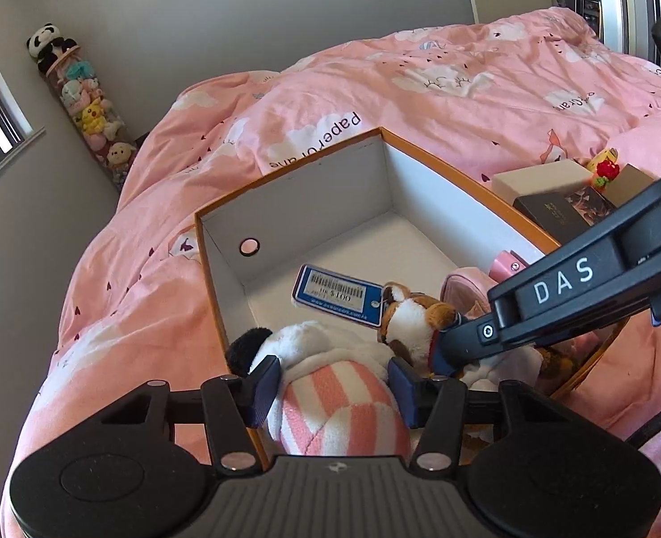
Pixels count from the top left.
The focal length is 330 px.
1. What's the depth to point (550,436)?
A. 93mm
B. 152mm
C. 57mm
C.
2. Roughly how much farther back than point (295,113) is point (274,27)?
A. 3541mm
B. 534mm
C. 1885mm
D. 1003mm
D.
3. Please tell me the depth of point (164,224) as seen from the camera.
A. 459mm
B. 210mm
A.
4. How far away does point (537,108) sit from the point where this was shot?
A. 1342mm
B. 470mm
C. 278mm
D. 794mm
B.
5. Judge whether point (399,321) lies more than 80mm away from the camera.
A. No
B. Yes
B.
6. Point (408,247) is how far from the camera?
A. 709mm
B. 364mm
B.
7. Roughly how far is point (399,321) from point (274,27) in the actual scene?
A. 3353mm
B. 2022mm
B.
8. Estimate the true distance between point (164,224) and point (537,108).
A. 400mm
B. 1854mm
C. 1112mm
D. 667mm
D.
